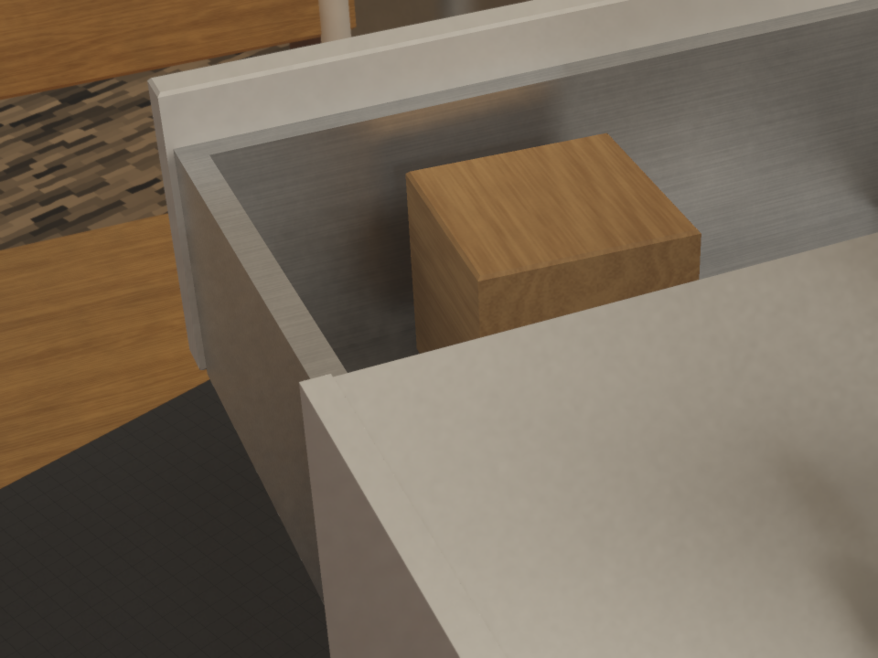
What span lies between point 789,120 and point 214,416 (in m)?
0.393

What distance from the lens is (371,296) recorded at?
0.489m

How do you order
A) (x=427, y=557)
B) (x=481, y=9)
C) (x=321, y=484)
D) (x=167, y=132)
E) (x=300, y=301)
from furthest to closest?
1. (x=481, y=9)
2. (x=167, y=132)
3. (x=300, y=301)
4. (x=321, y=484)
5. (x=427, y=557)

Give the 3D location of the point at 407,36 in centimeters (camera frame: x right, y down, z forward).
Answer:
(-0.9, -8.2, 46.3)

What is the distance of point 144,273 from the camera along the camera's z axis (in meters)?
1.481

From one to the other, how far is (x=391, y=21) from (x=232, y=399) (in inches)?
45.78

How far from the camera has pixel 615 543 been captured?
26.9cm

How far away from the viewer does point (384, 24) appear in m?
1.588

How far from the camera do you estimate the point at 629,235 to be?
1.382 feet

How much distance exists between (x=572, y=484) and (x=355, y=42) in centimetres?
21.4

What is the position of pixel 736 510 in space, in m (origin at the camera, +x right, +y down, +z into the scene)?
(0.050, 0.030, 0.274)

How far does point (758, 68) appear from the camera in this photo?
1.640ft

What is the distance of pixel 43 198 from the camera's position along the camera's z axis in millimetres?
2571

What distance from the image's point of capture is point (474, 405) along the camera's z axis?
30.2 cm

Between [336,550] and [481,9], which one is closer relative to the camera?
[336,550]

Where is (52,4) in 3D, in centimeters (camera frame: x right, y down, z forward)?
(-33.1, -27.8, 141.1)

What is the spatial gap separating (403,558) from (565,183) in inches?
7.81

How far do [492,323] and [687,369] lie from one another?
11.3 cm

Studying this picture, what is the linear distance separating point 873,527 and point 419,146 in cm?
22.9

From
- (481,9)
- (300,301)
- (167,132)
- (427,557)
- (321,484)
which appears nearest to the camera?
(427,557)

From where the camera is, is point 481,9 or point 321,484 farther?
point 481,9

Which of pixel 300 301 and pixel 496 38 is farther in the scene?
pixel 496 38

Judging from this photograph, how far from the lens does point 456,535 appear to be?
0.894 ft
